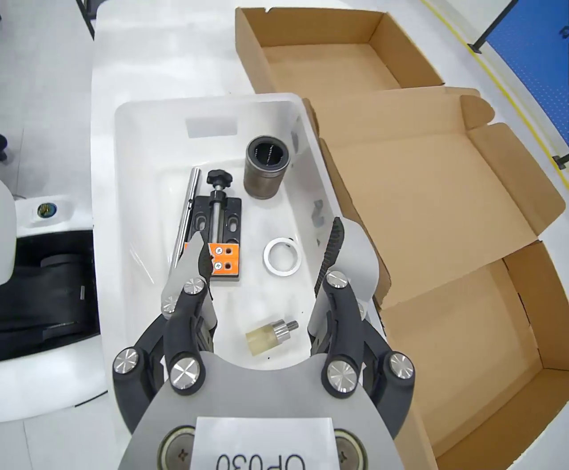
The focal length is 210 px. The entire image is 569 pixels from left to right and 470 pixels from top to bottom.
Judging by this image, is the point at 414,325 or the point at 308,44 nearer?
the point at 414,325

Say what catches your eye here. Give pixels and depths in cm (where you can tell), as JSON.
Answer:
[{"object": "steel rod", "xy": [185, 213], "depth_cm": 27.9}, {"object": "dark cylindrical bushing", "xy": [265, 167], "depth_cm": 23.9}, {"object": "metal stud", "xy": [268, 337], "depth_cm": 23.6}, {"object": "white ring", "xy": [282, 257]}, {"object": "white tray", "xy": [133, 147], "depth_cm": 23.5}]

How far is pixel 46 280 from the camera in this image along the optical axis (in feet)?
1.81

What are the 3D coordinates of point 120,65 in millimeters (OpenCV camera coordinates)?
(-247, -282, 344)

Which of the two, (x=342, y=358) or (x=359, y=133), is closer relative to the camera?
(x=342, y=358)

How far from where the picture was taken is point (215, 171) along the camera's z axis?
0.27 m

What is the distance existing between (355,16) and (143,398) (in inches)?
24.55

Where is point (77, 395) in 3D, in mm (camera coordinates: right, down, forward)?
(-426, 363, 459)

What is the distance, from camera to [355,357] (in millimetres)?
64

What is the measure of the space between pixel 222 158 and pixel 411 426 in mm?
378

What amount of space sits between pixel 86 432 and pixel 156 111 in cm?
103.4

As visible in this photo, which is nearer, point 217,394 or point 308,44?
point 217,394

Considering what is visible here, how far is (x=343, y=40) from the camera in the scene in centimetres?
43.0

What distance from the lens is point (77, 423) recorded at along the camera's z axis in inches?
26.57

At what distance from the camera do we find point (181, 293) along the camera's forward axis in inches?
3.39

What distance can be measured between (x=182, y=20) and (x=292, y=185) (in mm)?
416

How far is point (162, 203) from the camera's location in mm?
282

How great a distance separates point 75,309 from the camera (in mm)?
566
